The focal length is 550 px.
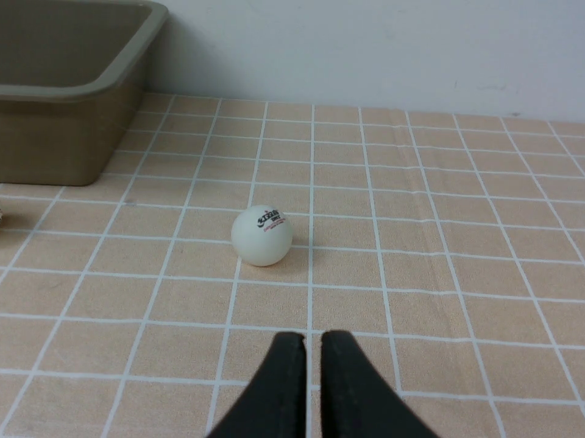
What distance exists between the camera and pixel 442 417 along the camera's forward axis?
0.916ft

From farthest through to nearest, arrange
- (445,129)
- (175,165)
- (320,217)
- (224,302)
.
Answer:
(445,129), (175,165), (320,217), (224,302)

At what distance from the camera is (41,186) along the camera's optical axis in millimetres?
430

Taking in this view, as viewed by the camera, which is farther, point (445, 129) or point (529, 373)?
point (445, 129)

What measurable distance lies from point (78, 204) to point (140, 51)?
4.94 inches

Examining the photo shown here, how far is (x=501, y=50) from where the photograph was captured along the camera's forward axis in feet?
1.763

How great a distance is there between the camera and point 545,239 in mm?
406

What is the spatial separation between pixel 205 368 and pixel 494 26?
42.0 cm

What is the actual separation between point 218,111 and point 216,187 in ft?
0.466

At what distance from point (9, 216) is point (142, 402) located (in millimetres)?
197

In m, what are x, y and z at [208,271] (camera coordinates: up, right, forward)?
(-0.034, -0.055, 0.360)

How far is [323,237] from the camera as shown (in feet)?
1.295

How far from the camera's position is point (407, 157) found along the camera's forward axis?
0.498m

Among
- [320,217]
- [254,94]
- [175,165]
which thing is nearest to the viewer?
[320,217]

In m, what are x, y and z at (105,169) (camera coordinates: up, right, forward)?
(0.040, -0.153, 0.454)

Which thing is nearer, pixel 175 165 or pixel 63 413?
pixel 63 413

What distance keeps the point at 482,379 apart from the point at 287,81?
37.2 cm

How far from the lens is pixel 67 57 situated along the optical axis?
21.55 inches

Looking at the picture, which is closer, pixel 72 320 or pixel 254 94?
pixel 72 320

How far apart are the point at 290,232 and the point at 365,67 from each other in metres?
0.270

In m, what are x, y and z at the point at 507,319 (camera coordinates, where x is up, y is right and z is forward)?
(-0.062, 0.132, 0.337)

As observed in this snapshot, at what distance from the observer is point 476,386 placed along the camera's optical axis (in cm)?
29.5

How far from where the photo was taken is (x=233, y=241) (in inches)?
13.97
